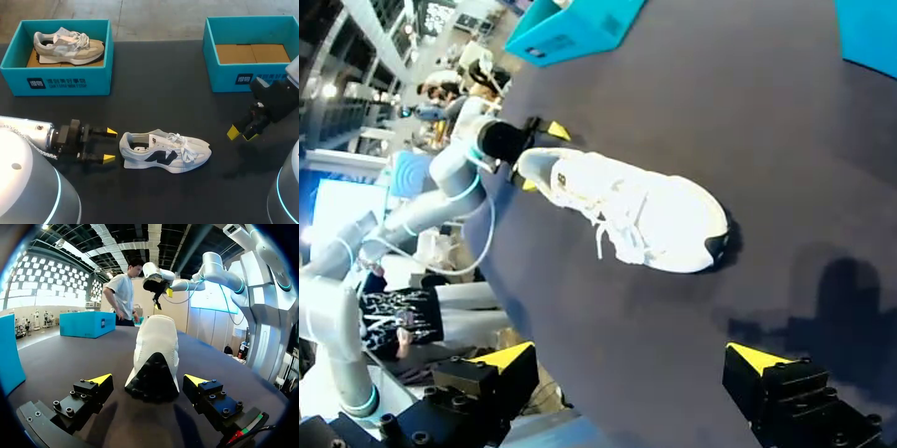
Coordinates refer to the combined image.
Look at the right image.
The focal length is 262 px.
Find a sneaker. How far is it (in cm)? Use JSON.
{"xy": [633, 209], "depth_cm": 25.0}
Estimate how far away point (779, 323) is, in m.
0.226
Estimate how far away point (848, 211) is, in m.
0.187
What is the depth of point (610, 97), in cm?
40.0
